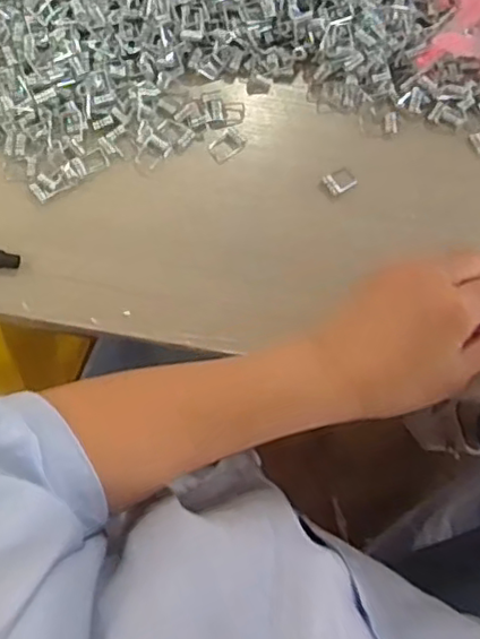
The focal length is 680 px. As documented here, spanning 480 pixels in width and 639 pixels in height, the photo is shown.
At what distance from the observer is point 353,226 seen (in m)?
0.443

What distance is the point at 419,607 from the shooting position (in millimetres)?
396

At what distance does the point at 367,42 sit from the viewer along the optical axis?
440 millimetres

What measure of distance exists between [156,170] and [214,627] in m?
0.266

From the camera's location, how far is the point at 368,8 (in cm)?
44.6

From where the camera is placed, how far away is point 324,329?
38.3 centimetres

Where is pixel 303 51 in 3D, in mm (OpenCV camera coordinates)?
(42, -180, 446)

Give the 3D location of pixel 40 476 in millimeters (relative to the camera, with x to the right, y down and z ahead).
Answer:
(-91, 69, 314)

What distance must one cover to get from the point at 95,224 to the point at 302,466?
27.40 inches

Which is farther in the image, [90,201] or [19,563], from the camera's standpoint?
[90,201]

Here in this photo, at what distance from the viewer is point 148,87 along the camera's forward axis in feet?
1.408

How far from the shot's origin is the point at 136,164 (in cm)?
42.4

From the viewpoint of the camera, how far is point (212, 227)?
43.0 centimetres

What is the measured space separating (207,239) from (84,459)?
0.521 feet

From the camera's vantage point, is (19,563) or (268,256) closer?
(19,563)

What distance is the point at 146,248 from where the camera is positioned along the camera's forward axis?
0.419 m

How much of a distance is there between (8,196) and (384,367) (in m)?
0.239

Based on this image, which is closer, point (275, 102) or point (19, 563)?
point (19, 563)

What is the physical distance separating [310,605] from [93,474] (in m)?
0.114

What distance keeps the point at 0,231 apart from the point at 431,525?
2.058 ft

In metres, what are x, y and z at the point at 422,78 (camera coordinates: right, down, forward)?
(0.118, -0.161, 0.455)
